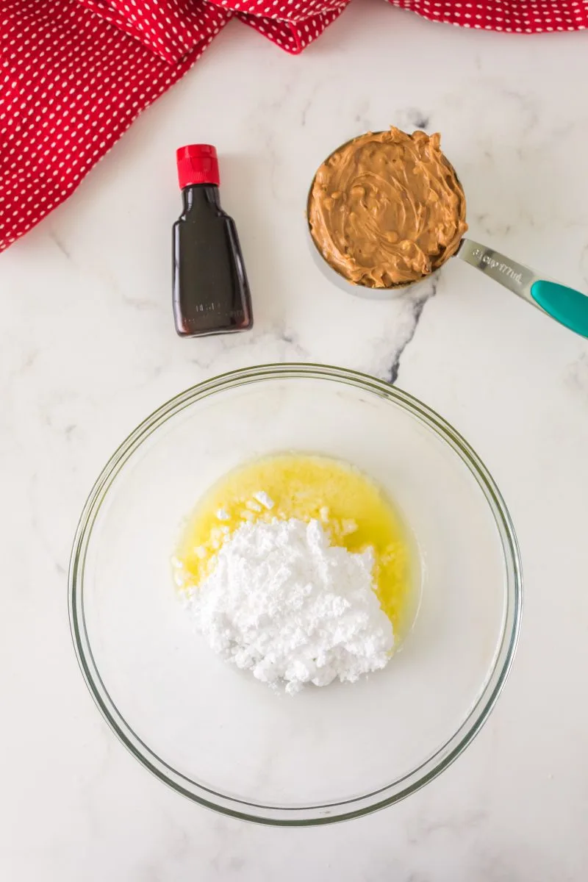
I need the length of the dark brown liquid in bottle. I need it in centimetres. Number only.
7.6
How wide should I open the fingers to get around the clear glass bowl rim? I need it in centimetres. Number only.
23.2
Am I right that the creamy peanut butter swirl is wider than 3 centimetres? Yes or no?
yes
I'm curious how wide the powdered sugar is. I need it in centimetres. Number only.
9.6
